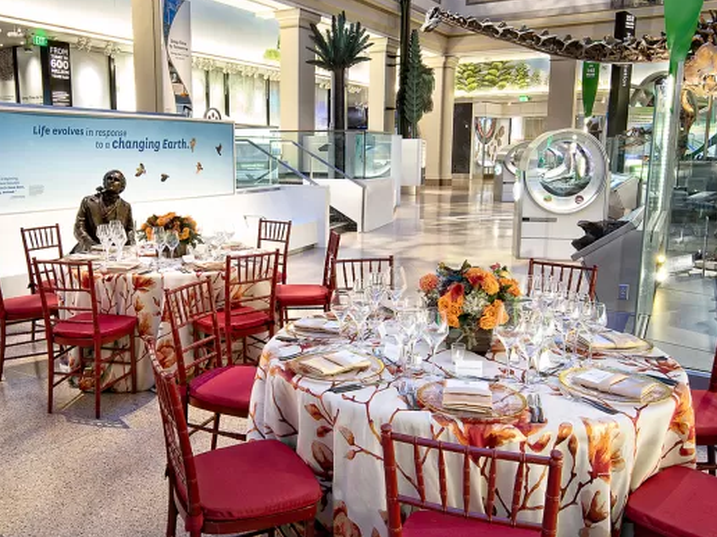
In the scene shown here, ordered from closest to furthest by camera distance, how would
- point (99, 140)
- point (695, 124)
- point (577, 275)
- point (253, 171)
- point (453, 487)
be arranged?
point (453, 487) < point (577, 275) < point (695, 124) < point (99, 140) < point (253, 171)

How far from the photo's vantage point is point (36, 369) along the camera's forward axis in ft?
14.4

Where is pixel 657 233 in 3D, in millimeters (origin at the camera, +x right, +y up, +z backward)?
(2150, 264, -4883)

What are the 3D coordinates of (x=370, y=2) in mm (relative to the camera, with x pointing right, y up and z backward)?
(144, 6375, -14875)

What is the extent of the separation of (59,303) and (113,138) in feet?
9.21

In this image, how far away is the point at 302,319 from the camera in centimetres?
271

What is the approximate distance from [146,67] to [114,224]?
5646mm

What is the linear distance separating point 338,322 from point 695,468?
1.36 metres

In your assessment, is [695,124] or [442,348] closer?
[442,348]

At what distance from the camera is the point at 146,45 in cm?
926

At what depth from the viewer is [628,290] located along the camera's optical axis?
5601 mm

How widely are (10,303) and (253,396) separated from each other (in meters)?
2.87

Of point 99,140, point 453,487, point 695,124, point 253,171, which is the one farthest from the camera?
point 253,171

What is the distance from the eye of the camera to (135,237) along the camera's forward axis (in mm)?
4968

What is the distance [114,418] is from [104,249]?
1.45 meters

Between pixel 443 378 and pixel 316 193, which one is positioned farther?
pixel 316 193

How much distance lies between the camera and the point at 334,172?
10840 millimetres

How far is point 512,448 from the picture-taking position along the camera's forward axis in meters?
1.83

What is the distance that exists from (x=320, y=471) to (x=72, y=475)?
156 centimetres

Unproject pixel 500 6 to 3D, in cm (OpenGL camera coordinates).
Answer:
(391, 759, -1841)

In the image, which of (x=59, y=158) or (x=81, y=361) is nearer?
(x=81, y=361)

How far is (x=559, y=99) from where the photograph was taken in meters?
18.1

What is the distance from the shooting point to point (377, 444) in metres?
1.90
